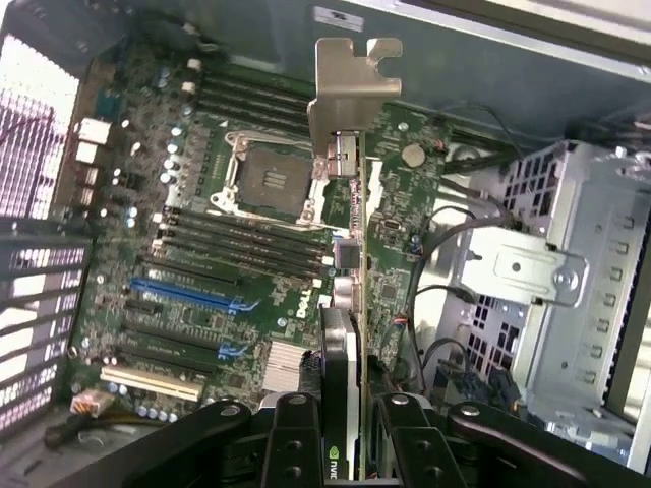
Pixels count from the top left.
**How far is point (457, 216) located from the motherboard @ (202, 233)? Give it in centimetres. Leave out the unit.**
23.1

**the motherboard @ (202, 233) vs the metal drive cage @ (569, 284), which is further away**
motherboard

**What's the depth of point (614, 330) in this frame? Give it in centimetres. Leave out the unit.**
28.3

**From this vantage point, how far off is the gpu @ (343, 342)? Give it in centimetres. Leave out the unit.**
13.5

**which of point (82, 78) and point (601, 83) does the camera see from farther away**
point (82, 78)

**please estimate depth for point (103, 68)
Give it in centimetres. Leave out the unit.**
32.4

